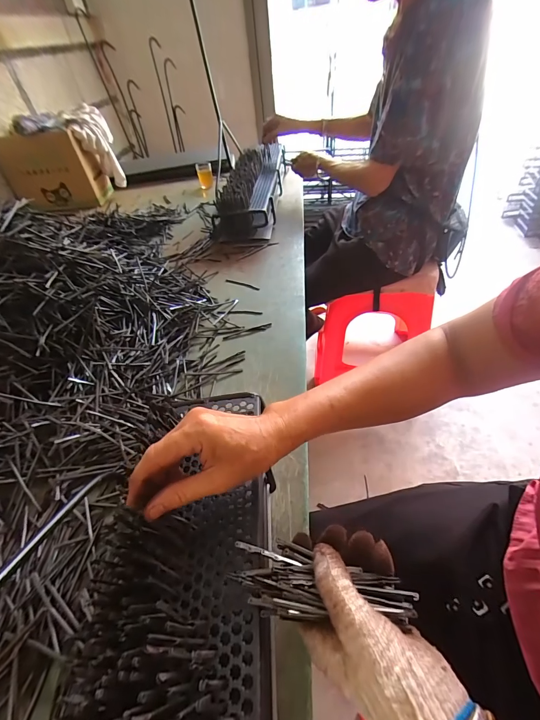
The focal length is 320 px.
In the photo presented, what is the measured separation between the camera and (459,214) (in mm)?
897

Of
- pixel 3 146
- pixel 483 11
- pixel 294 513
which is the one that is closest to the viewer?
pixel 294 513

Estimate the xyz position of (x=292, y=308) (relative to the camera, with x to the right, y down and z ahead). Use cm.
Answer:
(4.6, -10.5, 66.0)

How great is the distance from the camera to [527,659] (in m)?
0.277

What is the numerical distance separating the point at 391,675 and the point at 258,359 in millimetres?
425

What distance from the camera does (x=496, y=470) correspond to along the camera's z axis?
99.8cm

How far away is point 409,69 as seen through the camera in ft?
2.517

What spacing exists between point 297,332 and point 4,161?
1279mm

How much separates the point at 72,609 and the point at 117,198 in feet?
4.587

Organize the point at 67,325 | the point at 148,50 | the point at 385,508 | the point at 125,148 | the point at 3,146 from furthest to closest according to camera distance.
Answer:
1. the point at 125,148
2. the point at 148,50
3. the point at 3,146
4. the point at 67,325
5. the point at 385,508

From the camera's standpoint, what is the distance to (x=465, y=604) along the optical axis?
1.070 ft

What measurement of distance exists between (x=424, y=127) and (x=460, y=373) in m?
0.624

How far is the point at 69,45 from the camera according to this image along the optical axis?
4.931 feet

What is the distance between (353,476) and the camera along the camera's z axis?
3.315 ft

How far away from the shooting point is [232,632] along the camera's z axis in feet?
0.796

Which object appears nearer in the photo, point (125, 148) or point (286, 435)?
point (286, 435)

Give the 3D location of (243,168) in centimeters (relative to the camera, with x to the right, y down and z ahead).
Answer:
(-7.9, -57.6, 97.3)

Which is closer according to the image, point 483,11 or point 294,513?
point 294,513

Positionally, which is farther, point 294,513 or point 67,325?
point 67,325

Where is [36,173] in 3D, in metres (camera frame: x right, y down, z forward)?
(-0.838, -0.671, 1.162)

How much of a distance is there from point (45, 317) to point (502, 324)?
63.0 centimetres

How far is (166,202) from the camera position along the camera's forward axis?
1202 mm

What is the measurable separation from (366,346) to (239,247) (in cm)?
83.4
